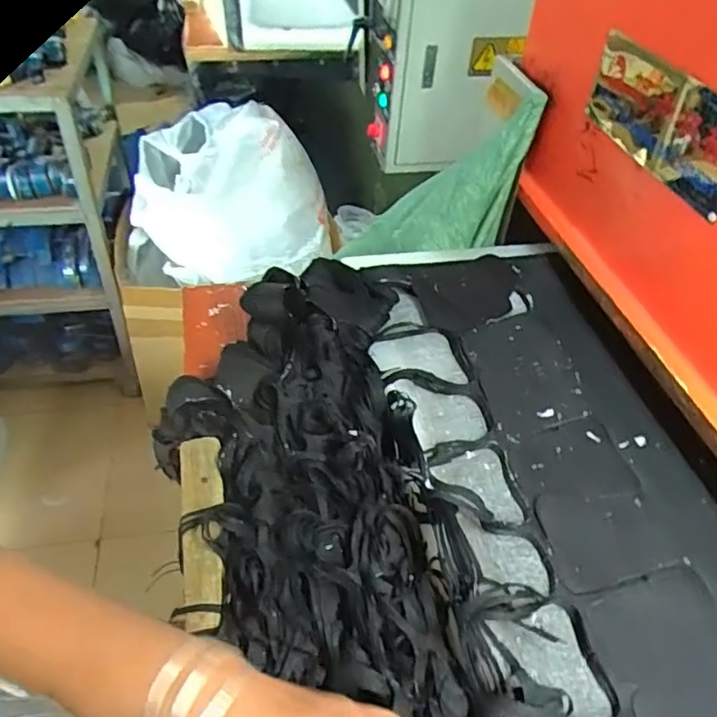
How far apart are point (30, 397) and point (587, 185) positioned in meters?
1.588

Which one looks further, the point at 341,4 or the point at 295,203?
the point at 341,4

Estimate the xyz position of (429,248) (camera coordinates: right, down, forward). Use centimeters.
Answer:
(11.0, -17.1, 93.5)

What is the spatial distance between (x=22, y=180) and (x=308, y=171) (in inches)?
27.38

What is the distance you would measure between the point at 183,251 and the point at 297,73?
631 mm

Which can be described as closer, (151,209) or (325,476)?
(325,476)

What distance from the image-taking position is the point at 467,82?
1265mm

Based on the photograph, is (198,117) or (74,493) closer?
(198,117)

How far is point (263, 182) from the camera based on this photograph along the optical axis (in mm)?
1431

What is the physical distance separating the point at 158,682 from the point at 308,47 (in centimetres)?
149.9

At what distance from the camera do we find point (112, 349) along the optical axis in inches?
65.95

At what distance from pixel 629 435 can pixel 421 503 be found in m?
0.258

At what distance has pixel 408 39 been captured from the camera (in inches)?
45.98

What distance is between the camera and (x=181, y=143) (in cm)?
142.9

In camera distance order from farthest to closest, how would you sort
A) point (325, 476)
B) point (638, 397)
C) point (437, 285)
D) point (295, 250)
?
point (295, 250) → point (437, 285) → point (638, 397) → point (325, 476)

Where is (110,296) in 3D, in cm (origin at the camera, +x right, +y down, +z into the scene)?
(-66.5, -16.5, 161.2)

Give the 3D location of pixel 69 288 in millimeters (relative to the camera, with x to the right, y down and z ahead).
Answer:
(-750, -181, 1562)

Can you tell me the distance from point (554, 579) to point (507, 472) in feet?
0.382

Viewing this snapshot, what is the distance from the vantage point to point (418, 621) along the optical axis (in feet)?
1.624

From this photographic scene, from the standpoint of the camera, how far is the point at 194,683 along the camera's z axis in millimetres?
324

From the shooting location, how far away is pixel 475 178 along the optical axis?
892 mm

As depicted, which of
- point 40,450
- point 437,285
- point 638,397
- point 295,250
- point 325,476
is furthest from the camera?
point 40,450

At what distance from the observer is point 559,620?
0.523 m
